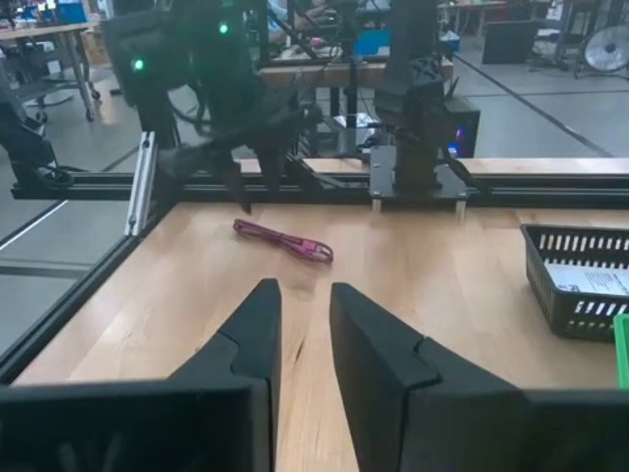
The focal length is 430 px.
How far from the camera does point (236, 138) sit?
40.9 centimetres

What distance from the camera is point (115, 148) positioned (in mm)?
3264

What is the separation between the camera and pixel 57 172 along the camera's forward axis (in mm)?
662

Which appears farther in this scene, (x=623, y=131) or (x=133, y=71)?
(x=623, y=131)

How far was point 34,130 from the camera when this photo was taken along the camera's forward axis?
61.8 cm

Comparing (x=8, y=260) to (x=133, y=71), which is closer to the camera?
(x=133, y=71)

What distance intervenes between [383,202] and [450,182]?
0.317ft

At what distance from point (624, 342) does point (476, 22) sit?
5.55 meters

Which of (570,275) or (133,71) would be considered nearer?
(133,71)

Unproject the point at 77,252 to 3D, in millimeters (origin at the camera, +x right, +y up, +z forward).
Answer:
(-1192, -83, 2042)

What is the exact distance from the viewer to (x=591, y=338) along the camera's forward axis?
1.159 ft

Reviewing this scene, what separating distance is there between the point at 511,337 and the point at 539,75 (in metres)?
5.65

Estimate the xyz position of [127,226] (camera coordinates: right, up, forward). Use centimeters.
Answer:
(-24.8, 1.3, 54.3)

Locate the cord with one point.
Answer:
(281,243)

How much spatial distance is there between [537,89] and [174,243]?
4.89m

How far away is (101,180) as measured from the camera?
2.192 feet

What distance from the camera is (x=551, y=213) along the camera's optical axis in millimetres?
563

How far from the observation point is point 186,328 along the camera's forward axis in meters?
0.38
